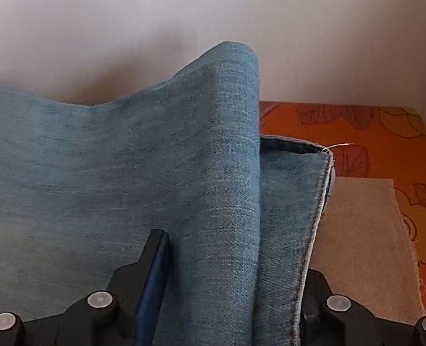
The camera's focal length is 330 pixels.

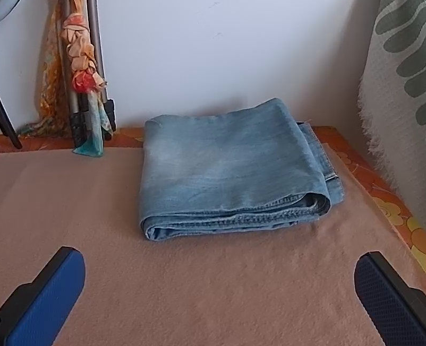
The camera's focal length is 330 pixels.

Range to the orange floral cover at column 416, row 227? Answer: Approximately 0.409 m.
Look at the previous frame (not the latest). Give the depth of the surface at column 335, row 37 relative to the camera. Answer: Approximately 0.225 m.
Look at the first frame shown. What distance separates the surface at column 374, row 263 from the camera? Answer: Approximately 0.176 m.
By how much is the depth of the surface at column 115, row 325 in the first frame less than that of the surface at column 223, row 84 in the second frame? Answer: 0.528 m.
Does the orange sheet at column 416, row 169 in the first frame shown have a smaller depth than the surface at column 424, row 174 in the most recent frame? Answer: Yes.
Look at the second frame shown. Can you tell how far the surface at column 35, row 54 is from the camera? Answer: Approximately 0.514 m.
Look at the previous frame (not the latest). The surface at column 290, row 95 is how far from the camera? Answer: Approximately 0.272 m.
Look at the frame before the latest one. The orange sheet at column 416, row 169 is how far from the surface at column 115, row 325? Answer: Approximately 0.241 m.
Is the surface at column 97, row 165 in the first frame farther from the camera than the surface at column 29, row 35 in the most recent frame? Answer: No.
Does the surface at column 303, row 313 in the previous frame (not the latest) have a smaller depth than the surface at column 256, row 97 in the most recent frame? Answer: Yes.
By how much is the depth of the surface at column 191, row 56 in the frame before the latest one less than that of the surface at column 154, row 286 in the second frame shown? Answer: 0.070 m.
